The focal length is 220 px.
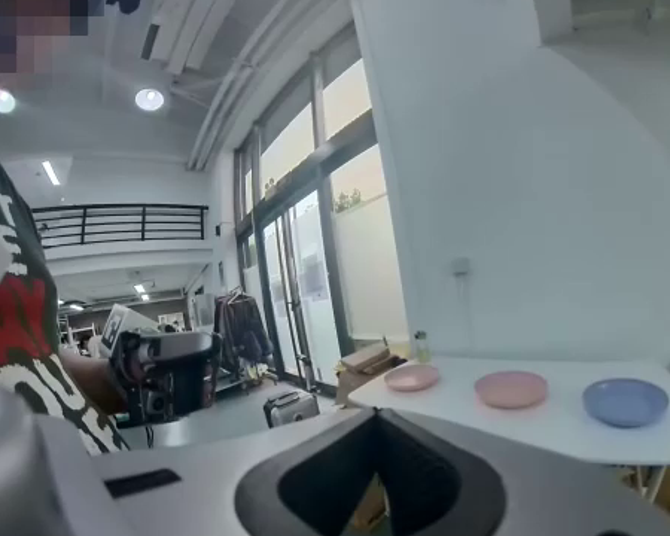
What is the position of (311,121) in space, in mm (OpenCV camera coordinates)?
(-321, -1710, 2490)

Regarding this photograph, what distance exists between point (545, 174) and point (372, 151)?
4.733ft

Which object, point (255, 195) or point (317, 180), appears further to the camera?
point (255, 195)

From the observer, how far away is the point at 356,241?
202.4cm

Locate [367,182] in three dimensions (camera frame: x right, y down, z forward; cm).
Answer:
(26.1, -75.8, 194.0)

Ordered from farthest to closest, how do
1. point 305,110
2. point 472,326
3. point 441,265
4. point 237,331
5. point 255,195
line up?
point 255,195, point 237,331, point 305,110, point 441,265, point 472,326

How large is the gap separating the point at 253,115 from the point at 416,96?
3.369 m

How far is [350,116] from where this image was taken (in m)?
2.059

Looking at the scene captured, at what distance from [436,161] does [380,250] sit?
85.3cm

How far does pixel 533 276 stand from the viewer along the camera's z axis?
0.765m

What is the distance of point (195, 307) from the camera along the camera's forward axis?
170.44 inches

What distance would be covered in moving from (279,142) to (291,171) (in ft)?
3.012

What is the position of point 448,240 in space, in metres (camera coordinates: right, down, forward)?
(0.588, -0.158, 1.086)

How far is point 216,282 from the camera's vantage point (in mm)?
4266

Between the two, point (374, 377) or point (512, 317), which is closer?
point (512, 317)

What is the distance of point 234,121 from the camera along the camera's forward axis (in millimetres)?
3590

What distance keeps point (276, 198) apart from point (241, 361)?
2179 mm

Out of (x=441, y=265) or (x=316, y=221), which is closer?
(x=441, y=265)

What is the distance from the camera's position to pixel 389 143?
4.431ft

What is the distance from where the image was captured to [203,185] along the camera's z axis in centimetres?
472.8

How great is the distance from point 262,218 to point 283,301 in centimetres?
123.0

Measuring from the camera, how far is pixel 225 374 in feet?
10.346

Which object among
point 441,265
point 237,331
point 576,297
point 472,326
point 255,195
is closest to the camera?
point 576,297
